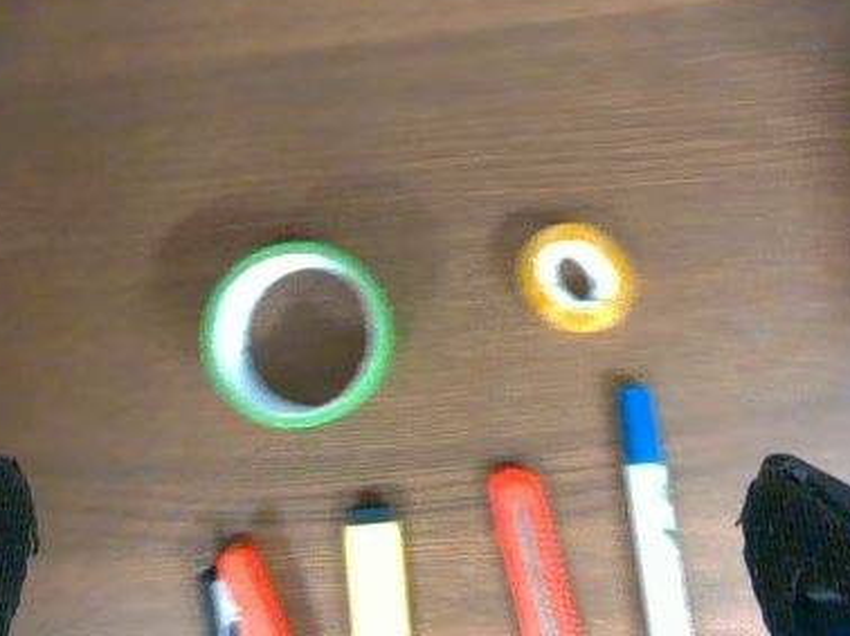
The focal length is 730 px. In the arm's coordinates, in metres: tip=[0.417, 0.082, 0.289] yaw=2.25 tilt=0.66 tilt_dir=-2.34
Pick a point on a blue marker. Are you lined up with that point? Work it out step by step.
Blue marker: pixel (648, 479)
Where the gripper would land if lowered straight down: (446, 406)
Gap right in the picture ≈ 0.100 m
Gap up in the picture ≈ -0.035 m
Picture right, in the arm's axes = (cos(yaw), sin(yaw)) = (cos(2.25), sin(2.25)) = (-0.628, 0.778)
Picture up, in the arm's axes = (-sin(yaw), cos(yaw)) = (-0.778, -0.628)
Move = gap right × picture right + gap up × picture up = 0.100 × (-0.628, 0.778) + (-0.035) × (-0.778, -0.628) = (-0.036, 0.100) m
Goal = tip + move = (0.417, 0.082) + (-0.036, 0.100) = (0.381, 0.182) m
Length of the move = √((-0.036)² + 0.100²) = 0.106 m
Lined up (within 0.02 m)? 0.106 ≥ 0.02, so no
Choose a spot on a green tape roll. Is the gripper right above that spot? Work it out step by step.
Green tape roll: pixel (293, 257)
Where the gripper would land if lowered straight down: (446, 406)
Gap right in the picture ≈ -0.075 m
Gap up in the picture ≈ 0.073 m
Picture right, in the arm's axes = (cos(yaw), sin(yaw)) = (cos(2.25), sin(2.25)) = (-0.628, 0.778)
Picture up, in the arm's axes = (-sin(yaw), cos(yaw)) = (-0.778, -0.628)
Move = gap right × picture right + gap up × picture up = -0.075 × (-0.628, 0.778) + 0.073 × (-0.778, -0.628) = (-0.010, -0.104) m
Goal = tip + move = (0.417, 0.082) + (-0.010, -0.104) = (0.407, -0.022) m
Length of the move = √((-0.010)² + (-0.104)²) = 0.104 m
Lined up (within 0.02 m)? 0.104 ≥ 0.02, so no
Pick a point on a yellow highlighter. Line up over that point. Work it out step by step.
Yellow highlighter: pixel (374, 527)
Where the gripper would land if lowered straight down: (446, 406)
Gap right in the picture ≈ -0.036 m
Gap up in the picture ≈ -0.059 m
Picture right, in the arm's axes = (cos(yaw), sin(yaw)) = (cos(2.25), sin(2.25)) = (-0.628, 0.778)
Picture up, in the arm's axes = (-sin(yaw), cos(yaw)) = (-0.778, -0.628)
Move = gap right × picture right + gap up × picture up = -0.036 × (-0.628, 0.778) + (-0.059) × (-0.778, -0.628) = (0.069, 0.009) m
Goal = tip + move = (0.417, 0.082) + (0.069, 0.009) = (0.486, 0.091) m
Length of the move = √(0.069² + 0.009²) = 0.070 m
Lined up before moving (within 0.02 m)? 0.070 ≥ 0.02, so no
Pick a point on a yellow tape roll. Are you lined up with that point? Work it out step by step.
Yellow tape roll: pixel (567, 246)
Where the gripper would land if lowered straight down: (446, 406)
Gap right in the picture ≈ 0.064 m
Gap up in the picture ≈ 0.084 m
Picture right, in the arm's axes = (cos(yaw), sin(yaw)) = (cos(2.25), sin(2.25)) = (-0.628, 0.778)
Picture up, in the arm's axes = (-sin(yaw), cos(yaw)) = (-0.778, -0.628)
Move = gap right × picture right + gap up × picture up = 0.064 × (-0.628, 0.778) + 0.084 × (-0.778, -0.628) = (-0.106, -0.003) m
Goal = tip + move = (0.417, 0.082) + (-0.106, -0.003) = (0.311, 0.079) m
Length of the move = √((-0.106)² + (-0.003)²) = 0.106 m
Lined up (within 0.02 m)? 0.106 ≥ 0.02, so no
